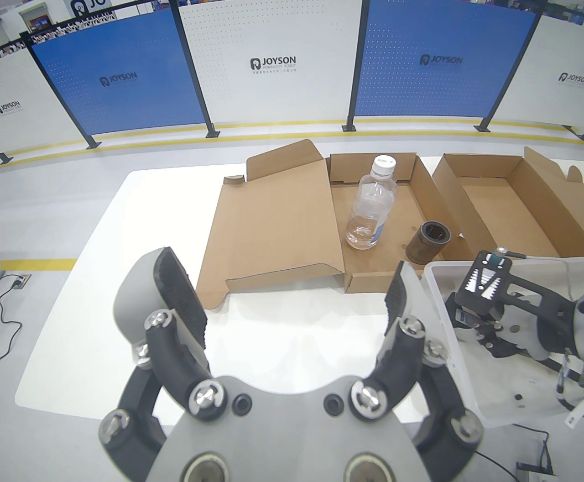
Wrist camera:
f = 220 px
point (x=402, y=35) depth estimate	167 cm.
sensor-to-point (x=187, y=61) distance	184 cm.
larger camera distance point (x=499, y=262) or point (x=92, y=164)	Point (x=92, y=164).
depth at point (x=161, y=103)	214 cm.
Euclidean distance point (x=261, y=84) to point (x=92, y=164)	189 cm.
point (x=261, y=84) compared to point (x=55, y=233), nearer	Point (x=55, y=233).
